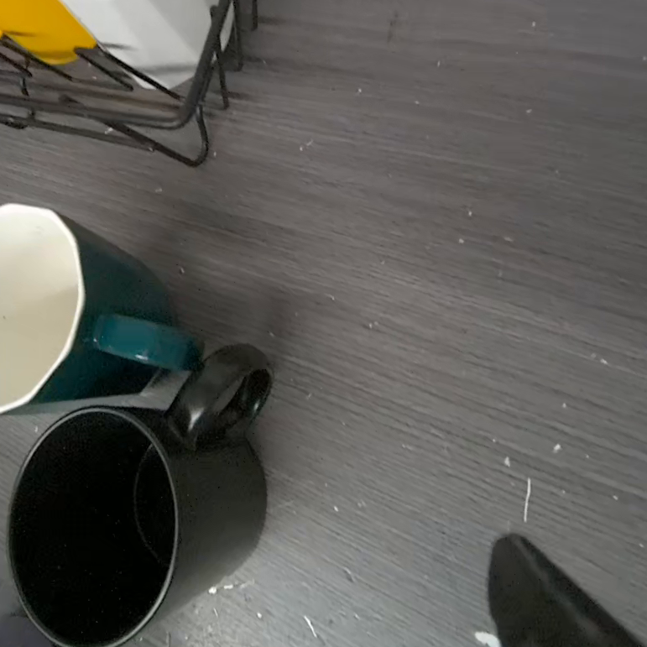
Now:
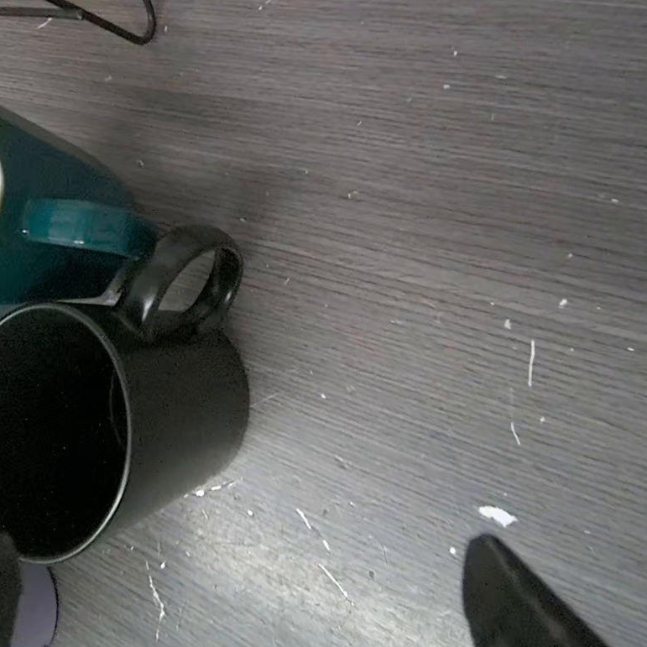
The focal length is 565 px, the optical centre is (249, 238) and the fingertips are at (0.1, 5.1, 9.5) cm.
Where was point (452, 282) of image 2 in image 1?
[459, 416]
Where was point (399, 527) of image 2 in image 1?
[400, 644]
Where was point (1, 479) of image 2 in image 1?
[47, 570]
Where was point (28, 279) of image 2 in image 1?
[88, 379]
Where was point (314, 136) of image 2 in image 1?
[341, 268]
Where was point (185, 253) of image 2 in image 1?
[230, 372]
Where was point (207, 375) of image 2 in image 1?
[237, 482]
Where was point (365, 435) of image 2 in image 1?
[373, 550]
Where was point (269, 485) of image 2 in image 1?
[280, 590]
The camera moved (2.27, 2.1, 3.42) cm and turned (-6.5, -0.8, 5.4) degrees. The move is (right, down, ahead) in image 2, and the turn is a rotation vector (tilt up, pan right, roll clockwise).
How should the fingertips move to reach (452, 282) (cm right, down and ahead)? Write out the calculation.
In image 1: (459, 416)
Lens distortion: small, but non-square pixels can throw off triangulation
Depth by eye ≈ 23.7 cm
Right of the camera = (x - centre x) · depth / focal length = (452 - 249) · 23.7 / 565 = 8.5 cm
Down from the camera = (y - centre y) · depth / focal length = (282 - 238) · 23.7 / 565 = 1.8 cm
Offset = (right, down, depth) - fingertips = (8.5, 1.8, 23.7) - (0.1, 5.1, 9.5) = (8.4, -3.3, 14.2) cm
Would the fingertips close on that exact spot? no
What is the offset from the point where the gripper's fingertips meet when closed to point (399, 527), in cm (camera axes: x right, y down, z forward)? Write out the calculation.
In image 1: (400, 644)
Lens distortion: small, but non-square pixels can throw off triangulation
Depth by eye ≈ 23.4 cm
Right of the camera ≈ 6.2 cm
Down from the camera ≈ 11.2 cm
Offset = (right, down, depth) - fingertips = (6.2, 11.2, 23.4) - (0.1, 5.1, 9.5) = (6.1, 6.1, 13.9) cm
Would the fingertips close on that exact spot? no
